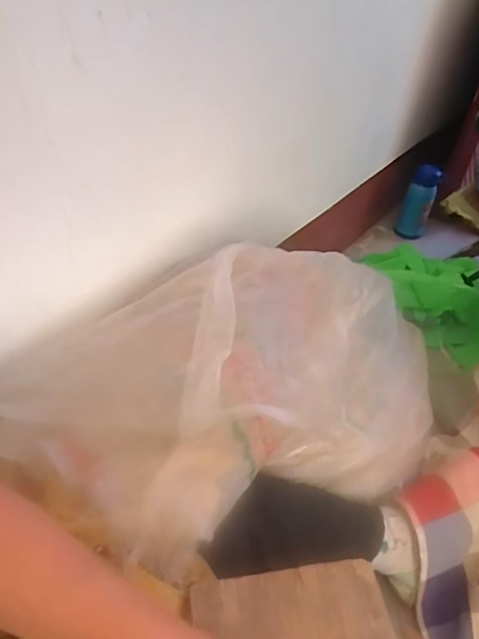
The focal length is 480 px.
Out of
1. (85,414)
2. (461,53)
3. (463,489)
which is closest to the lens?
(85,414)

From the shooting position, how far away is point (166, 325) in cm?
53.4

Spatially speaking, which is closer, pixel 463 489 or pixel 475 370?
pixel 463 489

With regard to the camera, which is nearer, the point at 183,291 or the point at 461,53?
the point at 183,291

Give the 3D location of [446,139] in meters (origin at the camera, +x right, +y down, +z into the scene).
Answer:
(0.628, -0.545, 1.442)

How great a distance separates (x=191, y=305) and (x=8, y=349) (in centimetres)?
20.6

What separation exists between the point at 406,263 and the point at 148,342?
2.432 feet

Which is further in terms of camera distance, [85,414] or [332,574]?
[85,414]

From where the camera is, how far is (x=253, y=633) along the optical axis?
37.2cm

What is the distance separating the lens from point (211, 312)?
20.93 inches

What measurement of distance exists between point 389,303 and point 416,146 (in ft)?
3.044

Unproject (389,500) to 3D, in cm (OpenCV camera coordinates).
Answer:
(20.6, 24.9, 65.4)

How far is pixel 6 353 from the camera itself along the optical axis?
0.511m

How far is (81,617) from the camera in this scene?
0.275 metres

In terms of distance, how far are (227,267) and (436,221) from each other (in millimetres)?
1106

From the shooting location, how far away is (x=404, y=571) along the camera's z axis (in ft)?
2.065

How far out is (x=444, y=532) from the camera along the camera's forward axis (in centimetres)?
63.1

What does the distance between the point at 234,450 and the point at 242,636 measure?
144 millimetres

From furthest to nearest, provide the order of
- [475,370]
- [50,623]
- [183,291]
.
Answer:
1. [475,370]
2. [183,291]
3. [50,623]

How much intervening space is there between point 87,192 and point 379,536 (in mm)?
550

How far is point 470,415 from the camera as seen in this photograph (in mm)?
822

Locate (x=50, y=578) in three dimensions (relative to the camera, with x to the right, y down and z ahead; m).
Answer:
(-0.111, 0.152, 0.279)

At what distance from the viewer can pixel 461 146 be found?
1338mm
